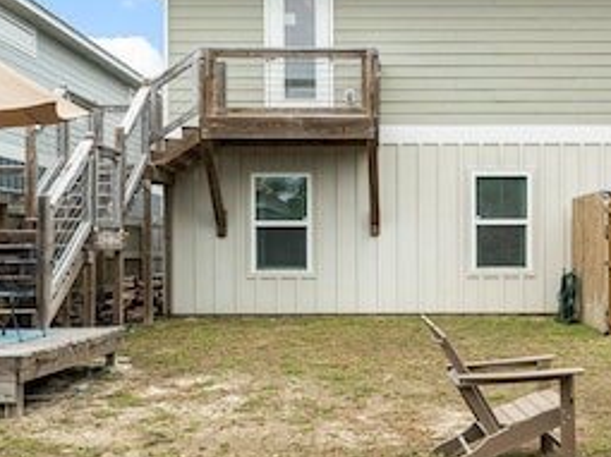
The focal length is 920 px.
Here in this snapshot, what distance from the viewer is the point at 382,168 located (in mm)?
14508

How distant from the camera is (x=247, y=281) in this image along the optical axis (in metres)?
14.9

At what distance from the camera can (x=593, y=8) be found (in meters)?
14.3

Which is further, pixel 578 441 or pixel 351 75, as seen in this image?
pixel 351 75

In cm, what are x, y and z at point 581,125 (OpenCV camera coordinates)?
(438, -165, 1423)

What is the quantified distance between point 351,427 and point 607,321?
6.27 m

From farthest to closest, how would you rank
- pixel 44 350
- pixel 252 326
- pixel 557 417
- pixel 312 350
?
1. pixel 252 326
2. pixel 312 350
3. pixel 44 350
4. pixel 557 417

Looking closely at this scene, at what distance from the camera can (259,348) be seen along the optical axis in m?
11.2

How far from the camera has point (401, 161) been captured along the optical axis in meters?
14.5

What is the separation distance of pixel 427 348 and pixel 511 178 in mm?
4447

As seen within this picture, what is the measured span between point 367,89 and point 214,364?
5293 millimetres

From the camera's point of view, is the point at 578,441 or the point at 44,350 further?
the point at 44,350

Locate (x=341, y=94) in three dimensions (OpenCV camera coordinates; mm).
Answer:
(578, -2058, 14205)

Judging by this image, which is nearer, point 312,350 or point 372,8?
point 312,350

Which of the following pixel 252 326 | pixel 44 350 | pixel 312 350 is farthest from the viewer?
pixel 252 326

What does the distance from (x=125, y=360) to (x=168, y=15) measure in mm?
6500

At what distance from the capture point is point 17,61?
57.0ft

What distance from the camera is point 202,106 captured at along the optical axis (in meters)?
13.5

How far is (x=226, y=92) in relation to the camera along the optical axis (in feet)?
46.5

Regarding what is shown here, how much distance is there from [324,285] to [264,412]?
743 centimetres

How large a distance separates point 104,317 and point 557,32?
26.7 ft

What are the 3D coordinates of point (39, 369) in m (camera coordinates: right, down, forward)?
(-2.11, 1.14, 7.68)

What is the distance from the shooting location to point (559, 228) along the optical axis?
1423 cm
